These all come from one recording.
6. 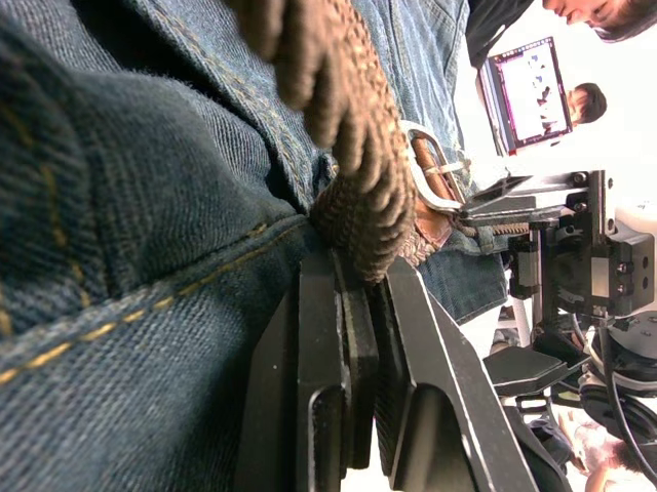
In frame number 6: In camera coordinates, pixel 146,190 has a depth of 2.5 inches.
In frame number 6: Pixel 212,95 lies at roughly 3.9 inches from the camera.
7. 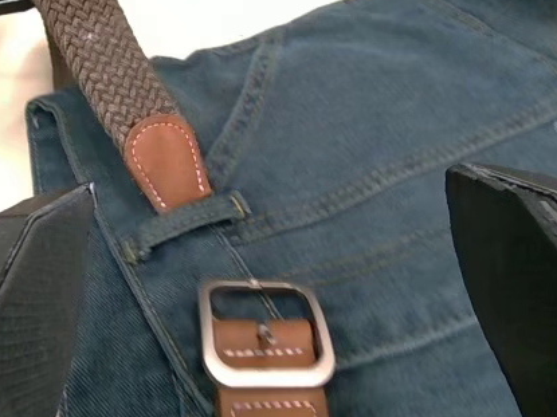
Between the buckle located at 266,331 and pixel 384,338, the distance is 1.9 inches.
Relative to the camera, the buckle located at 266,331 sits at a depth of 6.9 inches.
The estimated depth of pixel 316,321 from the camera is 7.1 inches.
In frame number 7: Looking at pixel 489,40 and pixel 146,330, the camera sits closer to pixel 146,330.
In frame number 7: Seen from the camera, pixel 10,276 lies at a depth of 2.6 inches.
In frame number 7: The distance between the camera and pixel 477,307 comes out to 3.7 inches.
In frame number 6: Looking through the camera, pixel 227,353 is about 3.0 inches away.
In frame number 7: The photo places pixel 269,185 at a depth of 9.7 inches.
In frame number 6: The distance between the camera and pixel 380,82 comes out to 2.4 inches.
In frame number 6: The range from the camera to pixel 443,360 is 2.4 inches.
